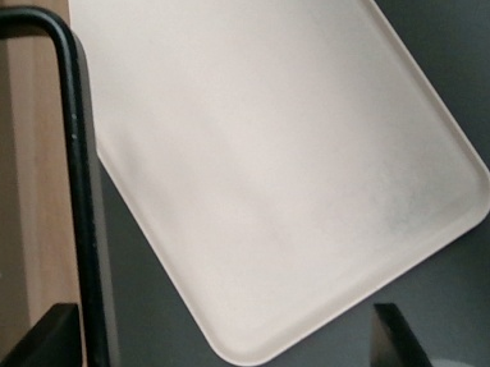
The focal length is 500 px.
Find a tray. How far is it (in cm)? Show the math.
Location: (289, 164)
Opposite edges: (119, 189), (384, 18)
Size in the image = √((384 − 119)² + (189 − 18)²) = 315 px
True size ≈ 26.7 cm
Depth = focal length × true size ÷ size in the image = 500 × 26.7 ÷ 315 = 42.4 cm
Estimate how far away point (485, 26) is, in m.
0.415
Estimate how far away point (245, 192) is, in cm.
41.3
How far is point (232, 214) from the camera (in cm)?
41.2
